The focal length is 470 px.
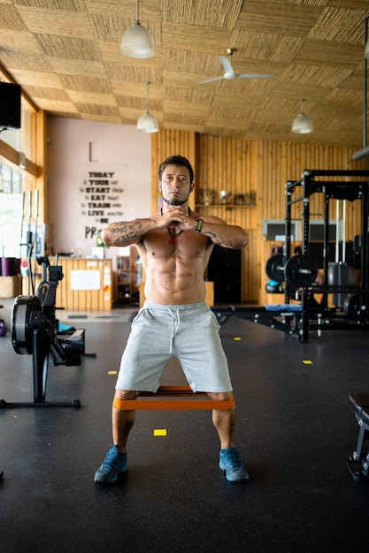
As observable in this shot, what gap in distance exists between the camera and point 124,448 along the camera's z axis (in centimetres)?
208

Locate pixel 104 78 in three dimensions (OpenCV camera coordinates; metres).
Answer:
(-1.33, -3.32, 7.91)

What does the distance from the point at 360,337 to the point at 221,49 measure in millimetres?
4086

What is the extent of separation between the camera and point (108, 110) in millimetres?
9805

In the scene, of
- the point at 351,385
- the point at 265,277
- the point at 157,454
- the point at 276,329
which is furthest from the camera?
the point at 265,277

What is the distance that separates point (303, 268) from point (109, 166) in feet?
21.6

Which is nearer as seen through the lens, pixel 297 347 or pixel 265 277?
pixel 297 347

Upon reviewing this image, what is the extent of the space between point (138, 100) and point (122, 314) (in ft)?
13.2

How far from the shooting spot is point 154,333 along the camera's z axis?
1.99m

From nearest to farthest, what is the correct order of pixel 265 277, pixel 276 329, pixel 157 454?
1. pixel 157 454
2. pixel 276 329
3. pixel 265 277

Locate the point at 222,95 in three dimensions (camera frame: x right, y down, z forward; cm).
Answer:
(64, -305, 798)

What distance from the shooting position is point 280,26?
5.38 m

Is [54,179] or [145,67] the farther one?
[54,179]

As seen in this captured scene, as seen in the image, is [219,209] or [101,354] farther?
[219,209]

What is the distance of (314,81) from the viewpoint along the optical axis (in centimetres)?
701

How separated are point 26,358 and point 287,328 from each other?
10.2 feet

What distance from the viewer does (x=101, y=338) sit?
5754 mm

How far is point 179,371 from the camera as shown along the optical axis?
405 centimetres

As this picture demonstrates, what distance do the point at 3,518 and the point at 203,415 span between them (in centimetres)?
141

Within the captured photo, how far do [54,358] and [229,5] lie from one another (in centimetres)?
412

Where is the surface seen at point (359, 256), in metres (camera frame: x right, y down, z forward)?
(2.96, -0.34, 7.99)

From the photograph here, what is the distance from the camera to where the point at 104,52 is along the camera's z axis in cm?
682

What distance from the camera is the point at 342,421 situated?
9.17ft
